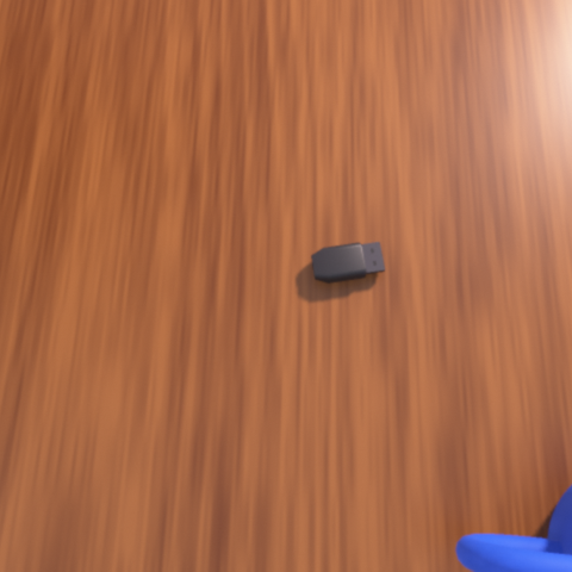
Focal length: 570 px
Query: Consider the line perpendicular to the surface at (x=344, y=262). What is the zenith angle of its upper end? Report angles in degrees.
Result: 0°
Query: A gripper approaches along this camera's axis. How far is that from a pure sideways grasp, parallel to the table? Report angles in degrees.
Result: 73°
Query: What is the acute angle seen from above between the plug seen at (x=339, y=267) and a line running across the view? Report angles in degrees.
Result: 8°
